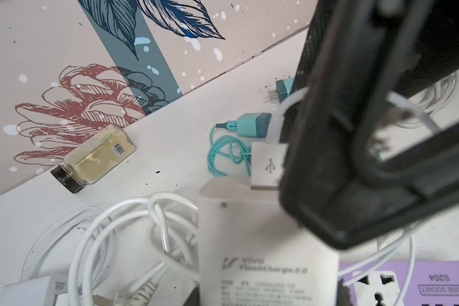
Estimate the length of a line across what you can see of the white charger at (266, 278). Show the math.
Physical size ≈ 4.2 cm
Opposite edges: (200, 278), (336, 279)
Size in the image = sqrt((336 - 200)^2 + (279 - 278)^2) = 136 px
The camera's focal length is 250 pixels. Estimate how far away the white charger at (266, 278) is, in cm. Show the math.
Distance from the camera = focal length * physical size / size in the image = 250 * 4.2 / 136 = 7.7 cm
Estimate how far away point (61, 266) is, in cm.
29.3
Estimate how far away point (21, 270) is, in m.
0.30
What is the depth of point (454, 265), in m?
0.20
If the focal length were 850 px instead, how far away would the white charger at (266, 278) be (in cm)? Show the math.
Distance from the camera = focal length * physical size / size in the image = 850 * 4.2 / 136 = 26.2 cm
